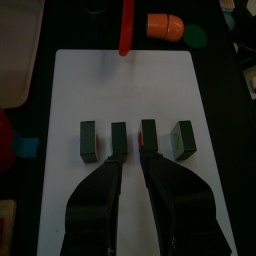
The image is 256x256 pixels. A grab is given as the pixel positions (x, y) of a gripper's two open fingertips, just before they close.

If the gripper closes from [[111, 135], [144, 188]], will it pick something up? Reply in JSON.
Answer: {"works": false, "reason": "misses"}

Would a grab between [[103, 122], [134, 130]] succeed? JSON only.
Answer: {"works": false, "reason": "finger_hits_object"}

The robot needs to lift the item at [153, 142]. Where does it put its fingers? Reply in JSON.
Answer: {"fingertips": [[131, 142], [158, 140]]}

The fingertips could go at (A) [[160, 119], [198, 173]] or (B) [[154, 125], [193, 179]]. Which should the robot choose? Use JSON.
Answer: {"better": "A", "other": "slips"}

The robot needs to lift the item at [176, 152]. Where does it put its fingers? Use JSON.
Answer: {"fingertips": [[158, 148], [199, 140]]}

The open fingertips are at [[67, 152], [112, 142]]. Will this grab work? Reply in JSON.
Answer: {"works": false, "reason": "blocked"}

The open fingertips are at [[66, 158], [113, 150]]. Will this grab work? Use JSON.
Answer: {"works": false, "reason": "blocked"}

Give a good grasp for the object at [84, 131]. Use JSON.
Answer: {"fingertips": [[75, 147], [105, 144]]}

